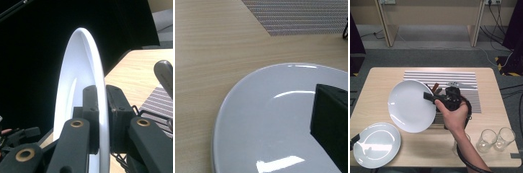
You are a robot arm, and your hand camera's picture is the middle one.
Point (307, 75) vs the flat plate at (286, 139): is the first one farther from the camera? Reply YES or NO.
YES.
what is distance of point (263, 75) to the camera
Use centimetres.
Estimated at 21.1 centimetres.
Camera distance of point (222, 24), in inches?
It's 11.6 inches away.
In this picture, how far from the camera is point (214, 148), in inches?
Looks like 5.6 inches.
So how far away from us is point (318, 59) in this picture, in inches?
Looks like 11.7 inches.
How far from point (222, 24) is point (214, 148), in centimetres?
Roughly 19.9 centimetres.
